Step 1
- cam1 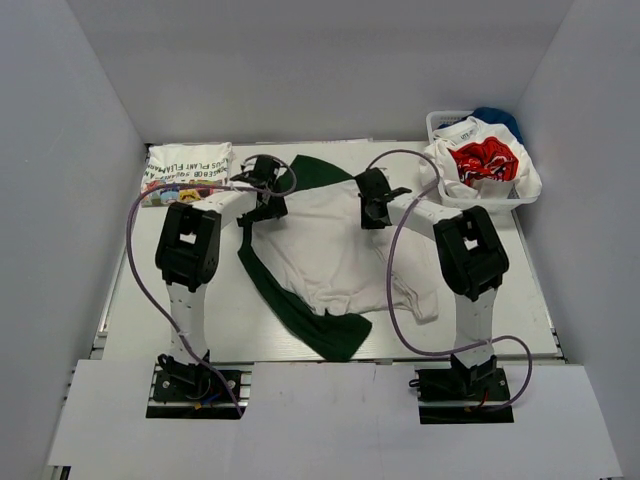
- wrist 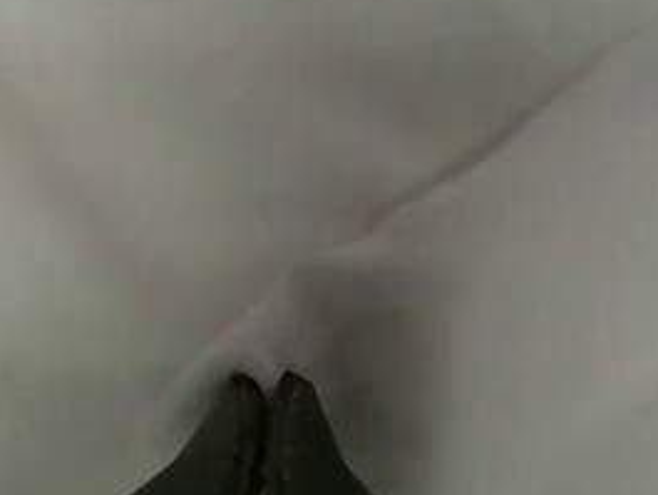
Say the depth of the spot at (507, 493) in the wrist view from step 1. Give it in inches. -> 6.1in
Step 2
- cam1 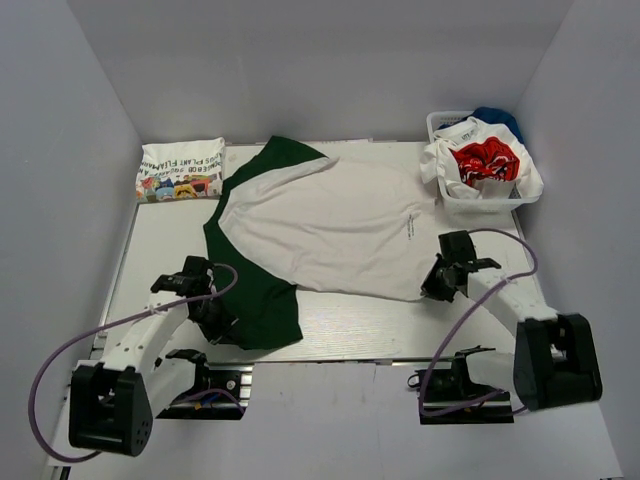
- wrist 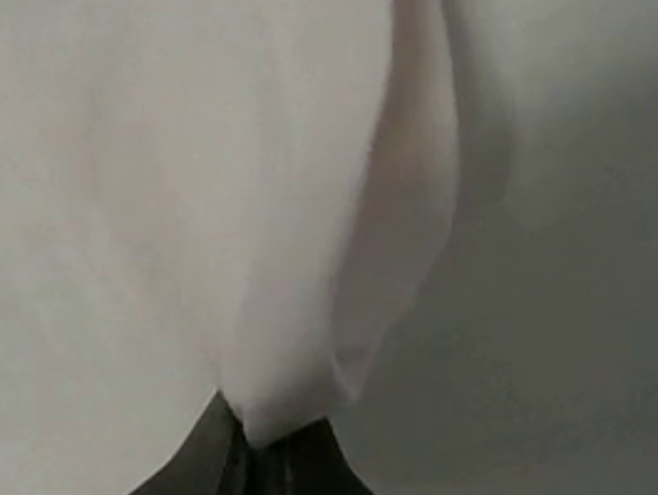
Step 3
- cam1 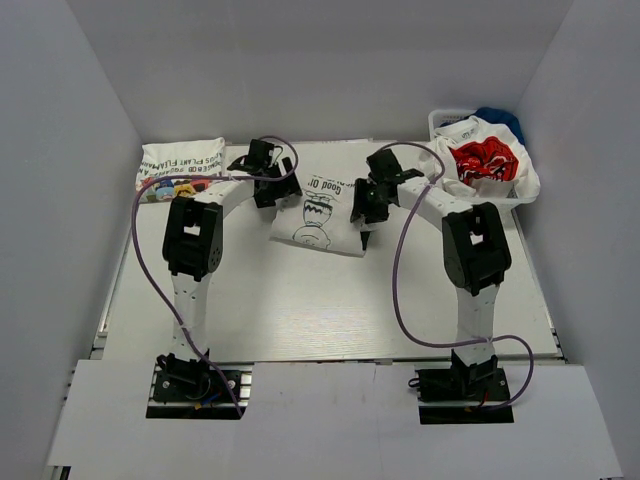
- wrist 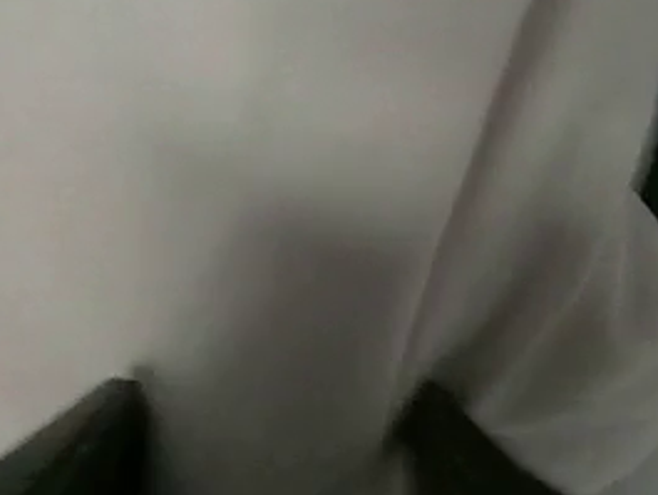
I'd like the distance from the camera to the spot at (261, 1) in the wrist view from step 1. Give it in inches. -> 5.4in
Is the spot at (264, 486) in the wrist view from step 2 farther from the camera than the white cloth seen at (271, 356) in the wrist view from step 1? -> No
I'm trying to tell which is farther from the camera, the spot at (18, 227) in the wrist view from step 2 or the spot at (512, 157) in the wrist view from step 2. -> The spot at (18, 227) in the wrist view from step 2
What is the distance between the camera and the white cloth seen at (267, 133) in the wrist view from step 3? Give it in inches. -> 5.5in
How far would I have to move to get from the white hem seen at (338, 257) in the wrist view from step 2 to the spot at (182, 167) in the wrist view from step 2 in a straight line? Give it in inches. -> 1.0in
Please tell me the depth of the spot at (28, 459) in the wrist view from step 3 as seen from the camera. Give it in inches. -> 4.2in
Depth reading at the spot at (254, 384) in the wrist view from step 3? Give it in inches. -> 5.5in
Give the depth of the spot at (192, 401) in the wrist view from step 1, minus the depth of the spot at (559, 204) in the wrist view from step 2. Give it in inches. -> 1.0in
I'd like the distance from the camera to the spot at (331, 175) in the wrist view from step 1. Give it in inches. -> 5.7in
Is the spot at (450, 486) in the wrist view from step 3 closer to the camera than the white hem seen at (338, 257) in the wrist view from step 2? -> Yes
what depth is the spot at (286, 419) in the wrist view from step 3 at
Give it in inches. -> 5.4in
